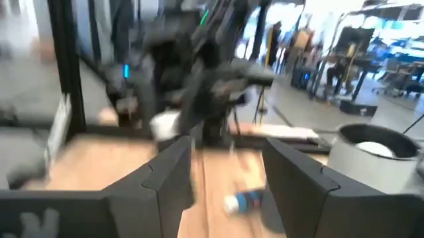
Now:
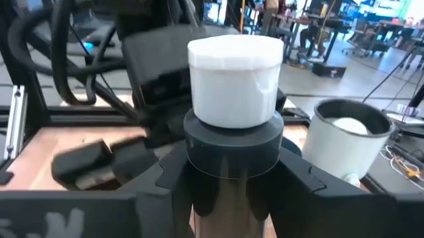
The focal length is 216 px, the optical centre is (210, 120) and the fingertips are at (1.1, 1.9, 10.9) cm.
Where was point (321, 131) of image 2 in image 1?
[342, 153]
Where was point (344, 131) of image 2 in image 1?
[366, 152]
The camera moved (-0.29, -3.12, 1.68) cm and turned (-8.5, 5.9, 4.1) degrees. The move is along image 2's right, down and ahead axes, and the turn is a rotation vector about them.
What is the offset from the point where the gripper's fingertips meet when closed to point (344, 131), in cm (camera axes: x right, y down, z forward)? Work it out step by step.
Same point in image 1: (366, 152)
Lens distortion: small
Corrected for the turn = (366, 152) rotated by (8.5, -5.9, -4.1) degrees = (334, 109)
Parallax in y = 109 - 131 = -22 px
Pixels from centre = 109 - 120 = -11 px
Depth = (focal length * move down - pixels from centre * move ahead) / parallax = (216 * (-3.12) - (-11) * 1.68) / (-22) = (-673.92 - (-18.48)) / (-22) = -655.44 / (-22) = 29.8 cm
Right of the camera: about 18.7 cm
Down from the camera: about 1.5 cm
Offset = (right, down, depth) - fingertips = (18.7, 1.5, 29.8) - (1.1, 1.9, 10.9) = (17.6, -0.4, 18.9) cm
Is that point where the fingertips would close? no
